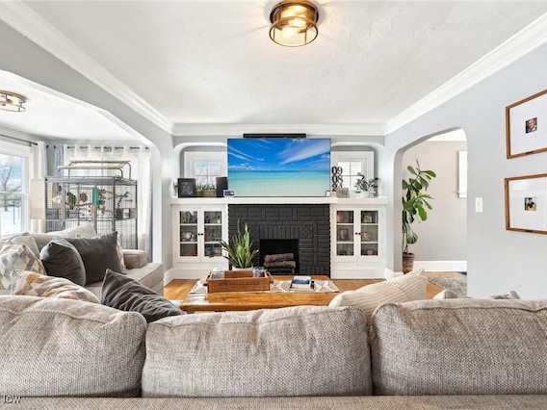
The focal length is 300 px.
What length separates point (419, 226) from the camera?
197 inches

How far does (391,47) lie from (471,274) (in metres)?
2.08

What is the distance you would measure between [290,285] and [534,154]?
6.59 feet

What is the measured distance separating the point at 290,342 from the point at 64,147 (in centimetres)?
572

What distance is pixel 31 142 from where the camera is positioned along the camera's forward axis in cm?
477

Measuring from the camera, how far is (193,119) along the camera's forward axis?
4144mm

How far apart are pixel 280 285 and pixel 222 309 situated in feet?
2.21

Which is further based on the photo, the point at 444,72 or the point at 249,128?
the point at 249,128

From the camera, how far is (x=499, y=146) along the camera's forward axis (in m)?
2.31

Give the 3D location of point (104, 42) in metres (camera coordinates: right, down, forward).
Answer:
(-1.20, -1.16, 2.12)

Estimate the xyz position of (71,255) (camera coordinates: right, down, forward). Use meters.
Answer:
(-1.48, 0.37, 2.18)

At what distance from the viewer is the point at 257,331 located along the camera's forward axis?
2.41 ft

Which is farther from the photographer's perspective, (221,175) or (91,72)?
(221,175)

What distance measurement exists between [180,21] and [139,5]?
0.80 ft

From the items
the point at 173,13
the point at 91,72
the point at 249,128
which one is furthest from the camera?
the point at 249,128

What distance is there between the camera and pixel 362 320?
742 mm

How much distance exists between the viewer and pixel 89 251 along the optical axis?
2477 millimetres

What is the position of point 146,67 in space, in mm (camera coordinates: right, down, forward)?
(-1061, -1151, 2490)

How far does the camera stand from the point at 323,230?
441cm

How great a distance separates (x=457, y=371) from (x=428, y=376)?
0.07 metres

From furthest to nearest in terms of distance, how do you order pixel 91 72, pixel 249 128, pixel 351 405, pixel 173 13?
pixel 249 128 > pixel 91 72 > pixel 173 13 > pixel 351 405

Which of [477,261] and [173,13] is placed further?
[477,261]

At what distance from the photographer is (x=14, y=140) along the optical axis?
4492mm
